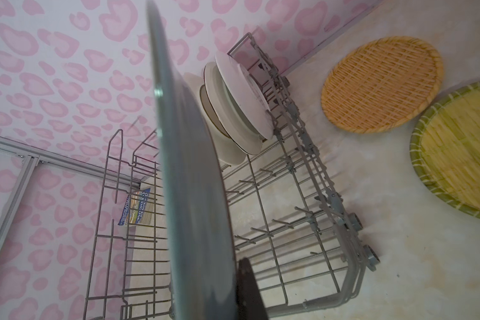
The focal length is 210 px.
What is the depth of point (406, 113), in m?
0.336
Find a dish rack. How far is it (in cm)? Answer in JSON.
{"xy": [294, 226], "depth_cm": 40.4}
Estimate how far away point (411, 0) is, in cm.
40.4
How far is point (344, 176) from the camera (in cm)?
38.6
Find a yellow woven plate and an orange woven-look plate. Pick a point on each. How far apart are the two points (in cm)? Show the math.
Yellow woven plate: pixel (467, 146), depth ≈ 28.5 cm
Orange woven-look plate: pixel (380, 86), depth ≈ 38.4 cm
Gap in the image plane ≈ 11.3 cm
Depth gap = 38.4 − 28.5 = 9.9 cm
Total distance = √(gap in the image plane² + depth gap²) = √(11.3² + 9.9²) = 15.0 cm
